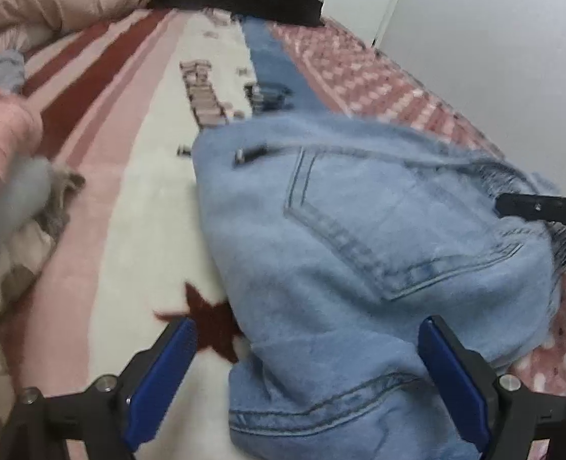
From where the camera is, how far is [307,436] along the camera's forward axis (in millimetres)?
92

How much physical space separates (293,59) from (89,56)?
38.6cm

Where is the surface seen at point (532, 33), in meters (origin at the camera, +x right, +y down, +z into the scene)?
(1.369, -1.124, 1.047)

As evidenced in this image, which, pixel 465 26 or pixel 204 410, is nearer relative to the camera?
pixel 204 410

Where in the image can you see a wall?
[537, 18]

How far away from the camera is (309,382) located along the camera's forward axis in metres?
0.100

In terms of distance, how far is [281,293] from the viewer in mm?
125

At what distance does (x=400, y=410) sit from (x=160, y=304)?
13.2cm

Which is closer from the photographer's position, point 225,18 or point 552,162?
point 225,18

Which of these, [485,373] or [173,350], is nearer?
[485,373]

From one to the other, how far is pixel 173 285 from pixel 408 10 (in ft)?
9.527

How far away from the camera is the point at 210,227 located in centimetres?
16.4

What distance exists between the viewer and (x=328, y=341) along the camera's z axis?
11.0 cm

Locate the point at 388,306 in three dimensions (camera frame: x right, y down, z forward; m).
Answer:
(0.044, 0.032, 0.122)

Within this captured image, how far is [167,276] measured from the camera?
17.4cm

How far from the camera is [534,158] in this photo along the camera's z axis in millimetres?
1244

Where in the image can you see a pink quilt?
[31, 9]

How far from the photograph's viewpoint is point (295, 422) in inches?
3.79
